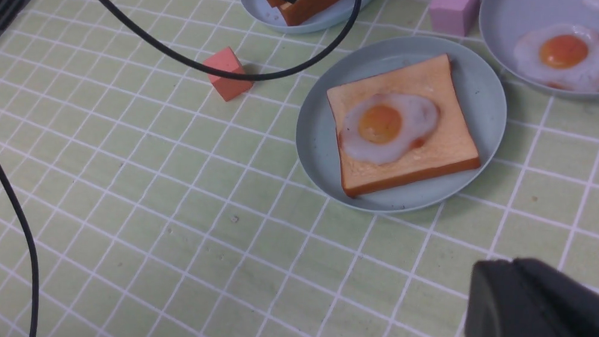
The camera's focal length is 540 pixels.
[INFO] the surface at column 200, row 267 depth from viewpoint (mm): 499
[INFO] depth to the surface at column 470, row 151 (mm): 444
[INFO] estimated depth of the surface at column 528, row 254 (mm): 414
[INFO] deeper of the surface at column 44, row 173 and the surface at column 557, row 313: surface at column 44, row 173
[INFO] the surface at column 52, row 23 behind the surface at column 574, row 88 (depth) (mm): 325
